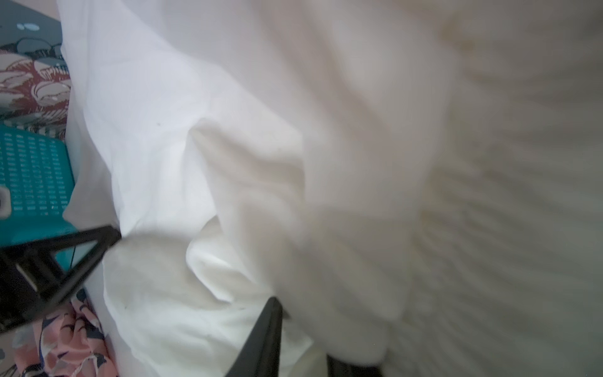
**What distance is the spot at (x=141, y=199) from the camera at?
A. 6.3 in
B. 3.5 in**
A.

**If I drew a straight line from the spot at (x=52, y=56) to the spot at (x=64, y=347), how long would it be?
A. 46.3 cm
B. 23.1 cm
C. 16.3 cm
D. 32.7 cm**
A.

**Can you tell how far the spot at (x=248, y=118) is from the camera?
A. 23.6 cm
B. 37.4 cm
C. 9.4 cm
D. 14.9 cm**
C.

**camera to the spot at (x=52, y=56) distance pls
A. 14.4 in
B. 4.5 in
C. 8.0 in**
A.

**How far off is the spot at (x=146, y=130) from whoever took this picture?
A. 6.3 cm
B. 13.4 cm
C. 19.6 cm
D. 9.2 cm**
B.

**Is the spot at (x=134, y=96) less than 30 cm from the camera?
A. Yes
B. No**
A.

